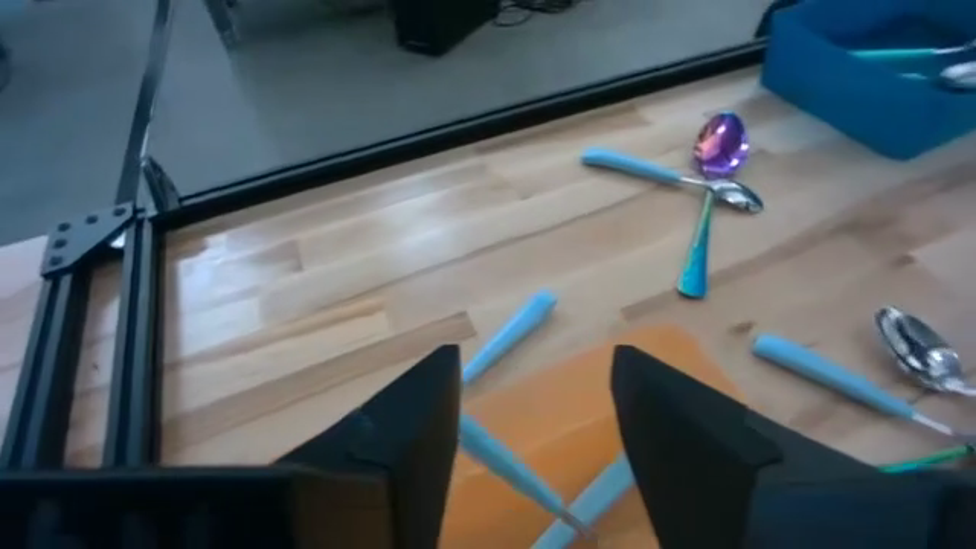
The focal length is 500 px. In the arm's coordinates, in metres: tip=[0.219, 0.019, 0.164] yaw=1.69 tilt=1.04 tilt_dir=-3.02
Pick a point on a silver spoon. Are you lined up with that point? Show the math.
Silver spoon: at (931, 363)
Spot straight below the gripper: (515, 544)
Offset right in the picture ~ 0.247 m
Offset up in the picture ~ 0.089 m
Picture right, in the arm's axes = (cos(yaw), sin(yaw)) = (cos(1.69), sin(1.69)) = (-0.119, 0.993)
Picture up, in the arm's axes = (-sin(yaw), cos(yaw)) = (-0.993, -0.119)
Move = offset right * picture right + offset up * picture up = 0.247 * (-0.119, 0.993) + 0.089 * (-0.993, -0.119) = (-0.118, 0.235) m
Goal = tip + move = (0.219, 0.019) + (-0.118, 0.235) = (0.101, 0.254) m
Length of the move = sqrt((-0.118)**2 + 0.235**2) = 0.263 m
Lined up (within 0.02 m)? 0.263 >= 0.02, so no
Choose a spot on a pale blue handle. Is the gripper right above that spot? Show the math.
Pale blue handle: at (778, 349)
Spot straight below the gripper: (515, 544)
Offset right in the picture ~ 0.167 m
Offset up in the picture ~ 0.105 m
Picture right, in the arm's axes = (cos(yaw), sin(yaw)) = (cos(1.69), sin(1.69)) = (-0.119, 0.993)
Picture up, in the arm's axes = (-sin(yaw), cos(yaw)) = (-0.993, -0.119)
Move = offset right * picture right + offset up * picture up = 0.167 * (-0.119, 0.993) + 0.105 * (-0.993, -0.119) = (-0.124, 0.153) m
Goal = tip + move = (0.219, 0.019) + (-0.124, 0.153) = (0.095, 0.172) m
Length of the move = sqrt((-0.124)**2 + 0.153**2) = 0.197 m
Lined up (within 0.02 m)? 0.197 >= 0.02, so no
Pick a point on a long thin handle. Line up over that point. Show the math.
Long thin handle: at (693, 282)
Spot straight below the gripper: (515, 544)
Offset right in the picture ~ 0.131 m
Offset up in the picture ~ 0.165 m
Picture right, in the arm's axes = (cos(yaw), sin(yaw)) = (cos(1.69), sin(1.69)) = (-0.119, 0.993)
Picture up, in the arm's axes = (-sin(yaw), cos(yaw)) = (-0.993, -0.119)
Move = offset right * picture right + offset up * picture up = 0.131 * (-0.119, 0.993) + 0.165 * (-0.993, -0.119) = (-0.179, 0.110) m
Goal = tip + move = (0.219, 0.019) + (-0.179, 0.110) = (0.040, 0.129) m
Length of the move = sqrt((-0.179)**2 + 0.110**2) = 0.210 m
Lined up to begin with (within 0.02 m)? 0.210 >= 0.02, so no
